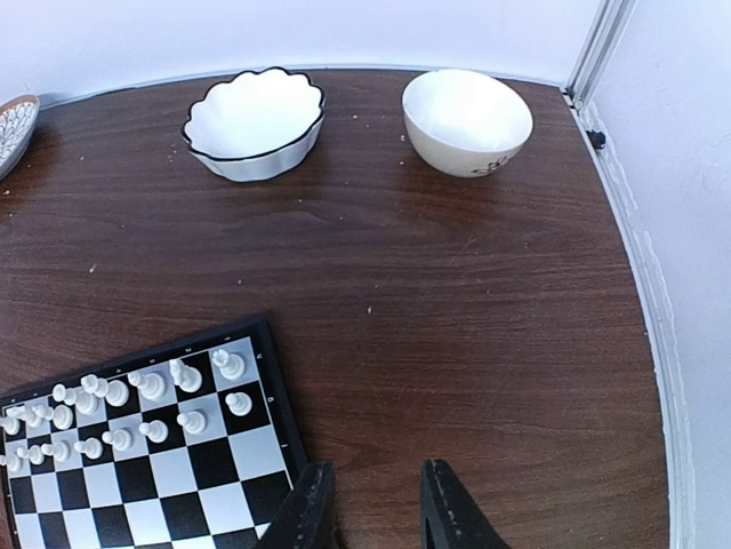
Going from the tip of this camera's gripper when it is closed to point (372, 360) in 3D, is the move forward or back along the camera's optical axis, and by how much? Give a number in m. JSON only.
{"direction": "forward", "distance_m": 0.182}

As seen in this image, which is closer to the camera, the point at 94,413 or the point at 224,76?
the point at 94,413

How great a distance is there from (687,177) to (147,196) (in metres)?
0.547

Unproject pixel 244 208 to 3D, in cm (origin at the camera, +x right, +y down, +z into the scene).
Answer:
(-11.4, -5.7, 33.4)

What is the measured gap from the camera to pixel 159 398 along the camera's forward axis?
23.8cm

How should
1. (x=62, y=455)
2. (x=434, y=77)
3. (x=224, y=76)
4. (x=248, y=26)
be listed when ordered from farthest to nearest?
(x=224, y=76), (x=248, y=26), (x=434, y=77), (x=62, y=455)

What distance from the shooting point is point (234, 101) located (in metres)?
0.369

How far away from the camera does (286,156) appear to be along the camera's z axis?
12.76 inches

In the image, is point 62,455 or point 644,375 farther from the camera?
point 644,375

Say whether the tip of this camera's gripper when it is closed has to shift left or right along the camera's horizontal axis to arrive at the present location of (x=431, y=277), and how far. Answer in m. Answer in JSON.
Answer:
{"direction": "right", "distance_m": 0.046}

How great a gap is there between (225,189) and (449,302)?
0.751 ft

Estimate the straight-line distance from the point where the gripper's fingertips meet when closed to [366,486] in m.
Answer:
0.166

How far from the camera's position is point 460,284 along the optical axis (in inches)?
11.95

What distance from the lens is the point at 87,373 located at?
24.1 centimetres

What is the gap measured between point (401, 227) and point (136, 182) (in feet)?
0.920

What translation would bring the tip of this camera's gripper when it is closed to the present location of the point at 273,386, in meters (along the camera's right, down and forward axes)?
(-0.067, 0.022, 0.156)

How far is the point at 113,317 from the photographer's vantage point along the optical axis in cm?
28.3

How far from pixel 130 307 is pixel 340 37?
15.40 inches

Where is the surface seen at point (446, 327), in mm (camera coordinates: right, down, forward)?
(56, 42, 286)

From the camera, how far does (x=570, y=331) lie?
285 millimetres

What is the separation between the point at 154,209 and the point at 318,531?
0.354 metres

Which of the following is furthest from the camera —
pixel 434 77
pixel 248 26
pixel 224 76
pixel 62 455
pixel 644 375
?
pixel 224 76

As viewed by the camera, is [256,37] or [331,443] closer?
[331,443]

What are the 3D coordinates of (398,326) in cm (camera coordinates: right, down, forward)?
(2.0, 4.1, 28.6)

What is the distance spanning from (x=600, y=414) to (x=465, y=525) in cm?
25.8

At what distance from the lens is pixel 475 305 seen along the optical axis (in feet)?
0.967

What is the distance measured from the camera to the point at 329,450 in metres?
0.243
